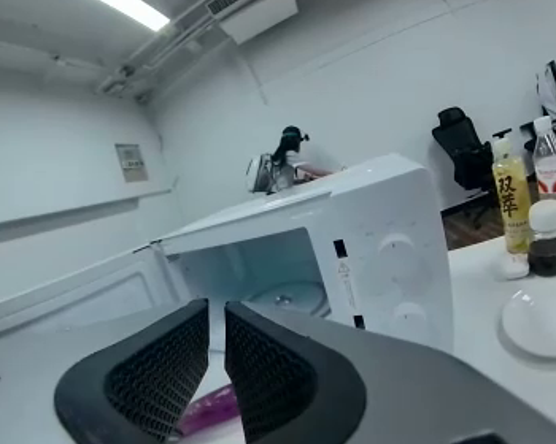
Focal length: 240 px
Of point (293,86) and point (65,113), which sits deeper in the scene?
Point (293,86).

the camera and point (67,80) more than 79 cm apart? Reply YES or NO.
YES.

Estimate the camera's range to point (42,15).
93 cm.

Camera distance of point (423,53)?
217 cm.

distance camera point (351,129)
255 cm.

